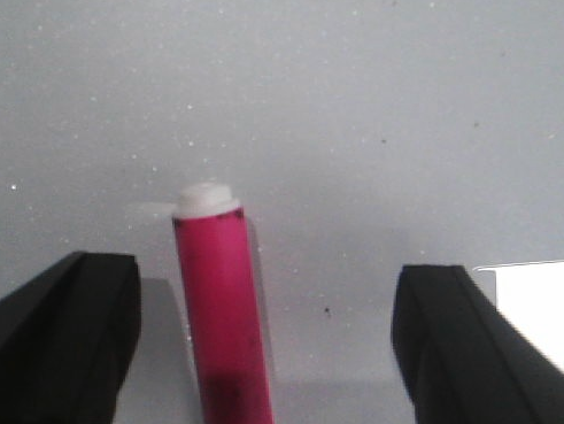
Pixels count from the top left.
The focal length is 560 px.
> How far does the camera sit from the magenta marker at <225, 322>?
From the viewpoint of this photo, the magenta marker at <225, 322> is 4.8 inches away.
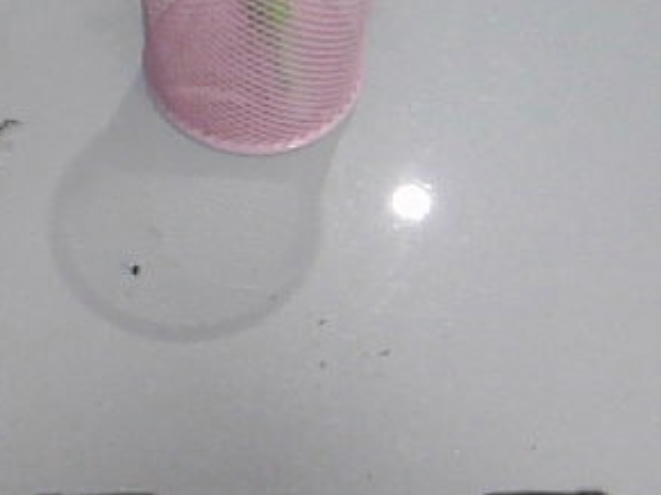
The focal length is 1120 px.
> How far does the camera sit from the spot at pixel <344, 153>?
From the viewpoint of this photo, the spot at pixel <344, 153> is 15.9 inches away.
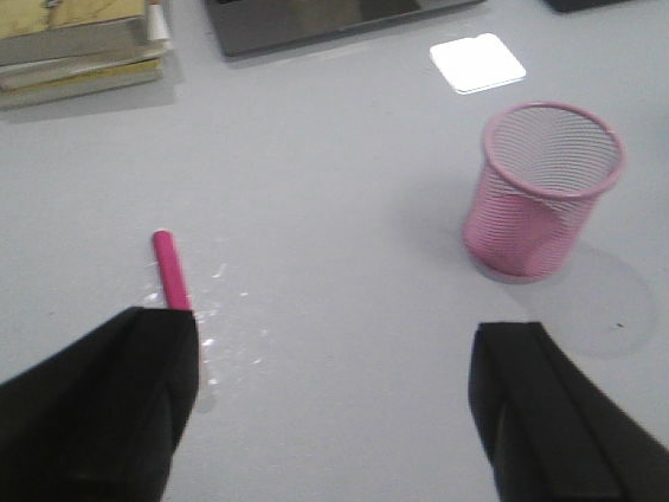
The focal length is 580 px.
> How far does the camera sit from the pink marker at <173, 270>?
From the viewpoint of this photo, the pink marker at <173, 270> is 16.5 inches away.
